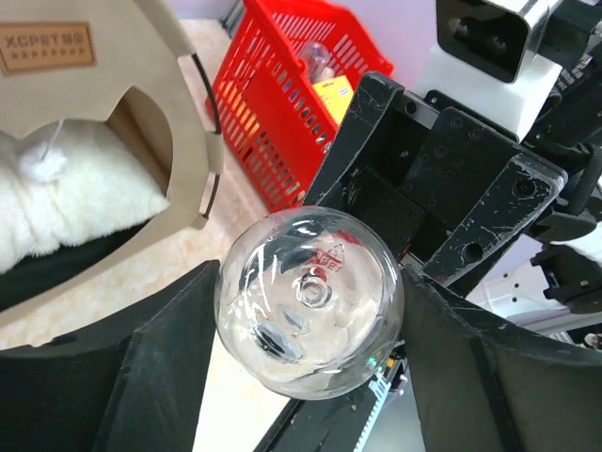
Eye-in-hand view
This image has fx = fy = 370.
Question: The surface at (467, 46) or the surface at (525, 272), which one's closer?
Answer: The surface at (467, 46)

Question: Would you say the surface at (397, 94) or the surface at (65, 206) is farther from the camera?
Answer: The surface at (65, 206)

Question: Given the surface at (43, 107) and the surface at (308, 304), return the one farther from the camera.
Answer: The surface at (43, 107)

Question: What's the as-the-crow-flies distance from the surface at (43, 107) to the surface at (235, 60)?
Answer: Roughly 399 mm

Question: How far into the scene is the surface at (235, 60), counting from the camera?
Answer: Roughly 604 mm

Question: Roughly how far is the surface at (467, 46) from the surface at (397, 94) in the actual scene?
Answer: Roughly 35 mm

